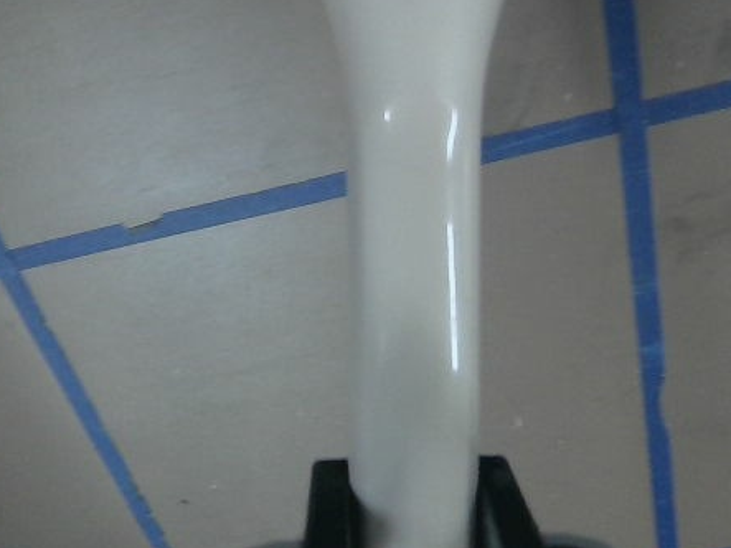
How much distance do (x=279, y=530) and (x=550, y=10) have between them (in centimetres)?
27.4

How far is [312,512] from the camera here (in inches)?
5.41

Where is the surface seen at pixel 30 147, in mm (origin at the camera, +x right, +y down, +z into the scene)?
(-122, -46, 275)

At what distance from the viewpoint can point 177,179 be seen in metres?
0.28

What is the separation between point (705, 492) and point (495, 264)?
163mm

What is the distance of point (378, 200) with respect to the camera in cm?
13.1

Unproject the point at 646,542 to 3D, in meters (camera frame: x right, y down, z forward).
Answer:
(0.136, 0.130, 0.382)

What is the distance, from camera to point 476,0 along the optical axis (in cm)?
12.2

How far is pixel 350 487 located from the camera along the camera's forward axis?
14.9 centimetres

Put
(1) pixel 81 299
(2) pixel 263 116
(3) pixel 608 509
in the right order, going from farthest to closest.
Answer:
(3) pixel 608 509 → (1) pixel 81 299 → (2) pixel 263 116

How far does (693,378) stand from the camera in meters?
0.33

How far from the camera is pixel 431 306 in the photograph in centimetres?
13.4

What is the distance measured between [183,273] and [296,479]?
12.2 cm

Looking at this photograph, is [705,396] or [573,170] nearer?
[573,170]

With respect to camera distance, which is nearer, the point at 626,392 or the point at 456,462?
the point at 456,462

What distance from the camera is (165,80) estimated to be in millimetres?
260

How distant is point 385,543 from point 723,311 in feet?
0.71

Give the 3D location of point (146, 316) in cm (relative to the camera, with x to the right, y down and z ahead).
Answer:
(-9.0, 1.7, 31.5)

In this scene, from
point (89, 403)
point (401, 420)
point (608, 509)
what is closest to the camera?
point (401, 420)

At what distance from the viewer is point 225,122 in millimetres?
268

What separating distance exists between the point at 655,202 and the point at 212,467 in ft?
0.75

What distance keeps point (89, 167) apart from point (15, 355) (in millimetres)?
102
